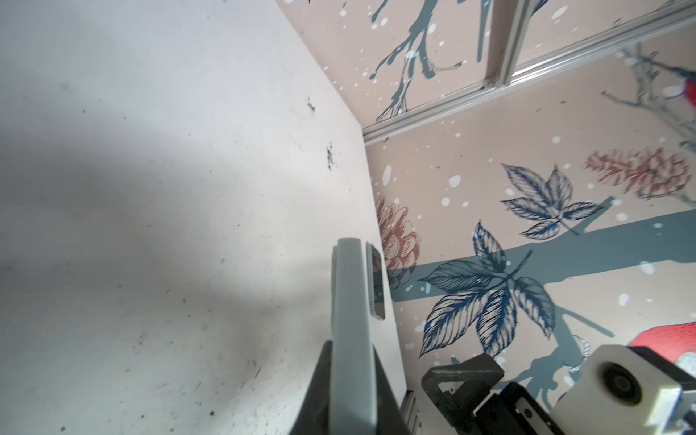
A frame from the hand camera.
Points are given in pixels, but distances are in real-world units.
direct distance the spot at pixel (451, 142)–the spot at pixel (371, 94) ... 27.3 centimeters
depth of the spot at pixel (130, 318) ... 14.0 centimeters
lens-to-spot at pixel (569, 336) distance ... 54.1 centimeters
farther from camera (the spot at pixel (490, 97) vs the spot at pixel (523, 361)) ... the spot at pixel (490, 97)
